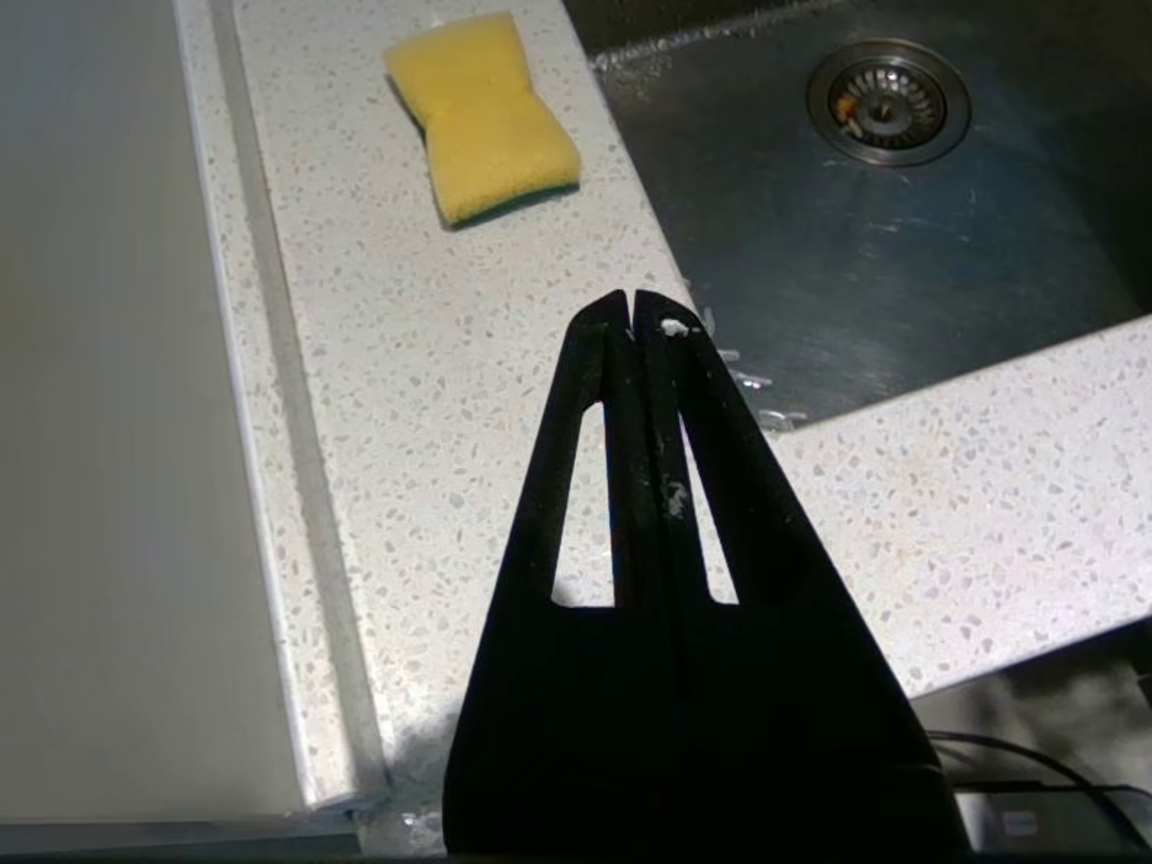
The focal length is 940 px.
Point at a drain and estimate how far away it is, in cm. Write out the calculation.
Position in the image: (888, 98)
Edges: (808, 102), (968, 102)
Apparent span = 968 − 808 = 160 px
True span ≈ 11.6 cm
Distance from the camera = focal length × true span / apparent span = 940 × 11.6 / 160 = 68.2 cm
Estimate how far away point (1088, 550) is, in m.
0.320
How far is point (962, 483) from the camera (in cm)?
33.4
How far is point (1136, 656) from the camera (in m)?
1.014
